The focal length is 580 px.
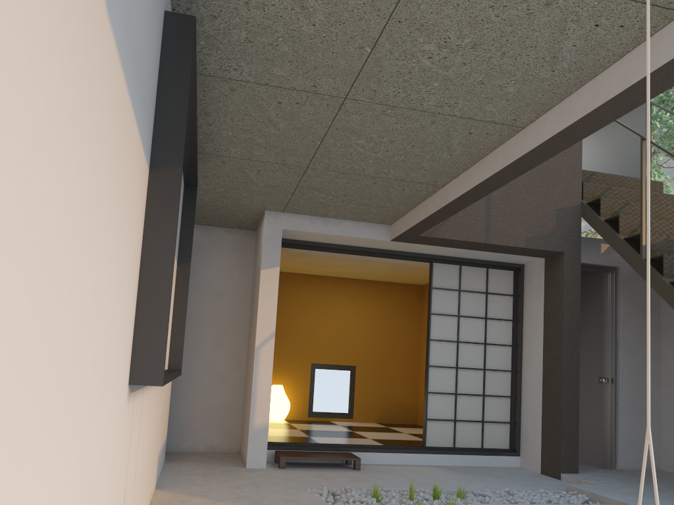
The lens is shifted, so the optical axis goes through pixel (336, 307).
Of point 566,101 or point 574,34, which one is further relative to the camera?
point 566,101

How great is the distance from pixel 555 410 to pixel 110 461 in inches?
178

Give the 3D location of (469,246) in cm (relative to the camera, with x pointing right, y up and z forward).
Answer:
(121, 55, 532)

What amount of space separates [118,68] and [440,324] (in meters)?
4.87

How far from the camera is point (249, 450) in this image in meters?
4.81

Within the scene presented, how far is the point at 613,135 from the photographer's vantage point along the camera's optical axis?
268 inches

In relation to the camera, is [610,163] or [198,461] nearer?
[198,461]

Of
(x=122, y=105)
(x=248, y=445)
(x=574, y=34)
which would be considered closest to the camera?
(x=122, y=105)

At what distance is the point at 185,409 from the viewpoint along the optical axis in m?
5.51

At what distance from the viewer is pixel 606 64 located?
2443 millimetres

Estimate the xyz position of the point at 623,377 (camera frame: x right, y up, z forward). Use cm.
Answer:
(281, -68, 570)

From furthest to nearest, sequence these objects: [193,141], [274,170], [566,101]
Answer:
[274,170]
[193,141]
[566,101]

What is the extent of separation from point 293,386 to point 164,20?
646 centimetres

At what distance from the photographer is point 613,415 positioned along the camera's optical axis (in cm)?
567

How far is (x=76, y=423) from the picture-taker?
3.59 feet

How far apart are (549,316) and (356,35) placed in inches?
152

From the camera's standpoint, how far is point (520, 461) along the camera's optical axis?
574 centimetres

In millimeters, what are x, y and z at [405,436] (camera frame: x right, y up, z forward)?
(793, -1495, 6700)

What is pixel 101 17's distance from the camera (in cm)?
101

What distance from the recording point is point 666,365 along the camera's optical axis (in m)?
5.73

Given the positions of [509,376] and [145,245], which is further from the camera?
[509,376]

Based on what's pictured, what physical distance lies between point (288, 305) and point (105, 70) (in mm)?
7131

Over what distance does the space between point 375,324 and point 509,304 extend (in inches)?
109
